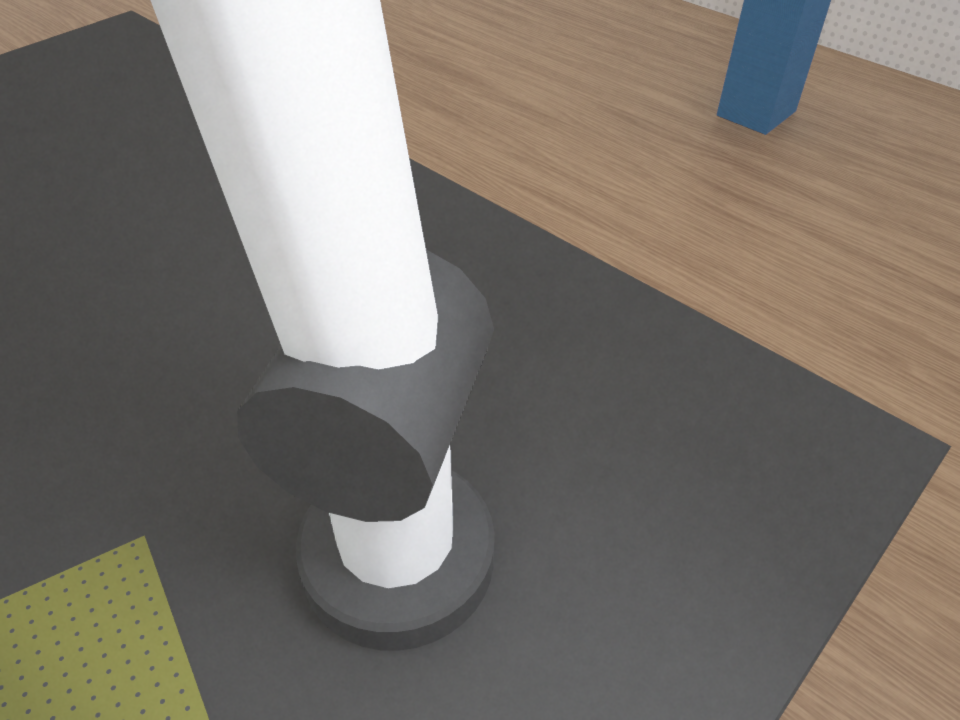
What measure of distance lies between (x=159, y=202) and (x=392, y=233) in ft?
2.078

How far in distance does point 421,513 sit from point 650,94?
255.2 centimetres

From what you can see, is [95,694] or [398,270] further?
[95,694]

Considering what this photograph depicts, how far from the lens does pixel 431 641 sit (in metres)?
0.520

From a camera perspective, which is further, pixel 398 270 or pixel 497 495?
pixel 497 495

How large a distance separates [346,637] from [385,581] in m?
0.049

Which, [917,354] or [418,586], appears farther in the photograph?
[917,354]

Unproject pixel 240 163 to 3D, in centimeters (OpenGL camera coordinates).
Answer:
(-9.0, 7.4, -29.7)

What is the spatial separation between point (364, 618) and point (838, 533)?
349mm

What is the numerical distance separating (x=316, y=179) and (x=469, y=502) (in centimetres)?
31.6

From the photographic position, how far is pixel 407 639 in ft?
1.666

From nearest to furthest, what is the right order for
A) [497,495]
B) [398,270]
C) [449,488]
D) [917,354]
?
[398,270] → [449,488] → [497,495] → [917,354]

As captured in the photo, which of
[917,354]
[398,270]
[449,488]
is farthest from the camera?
[917,354]

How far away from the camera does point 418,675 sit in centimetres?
51.0

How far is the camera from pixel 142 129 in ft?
3.203

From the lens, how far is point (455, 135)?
8.323 feet

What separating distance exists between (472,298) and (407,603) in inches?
8.20

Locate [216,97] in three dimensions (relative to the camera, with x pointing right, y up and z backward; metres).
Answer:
(-0.093, 0.092, -0.278)

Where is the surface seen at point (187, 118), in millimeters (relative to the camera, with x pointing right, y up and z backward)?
(-367, 303, -995)

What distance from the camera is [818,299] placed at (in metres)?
1.998

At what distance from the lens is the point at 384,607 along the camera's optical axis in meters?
0.505

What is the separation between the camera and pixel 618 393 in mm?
679

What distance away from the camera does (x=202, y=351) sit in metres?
0.712
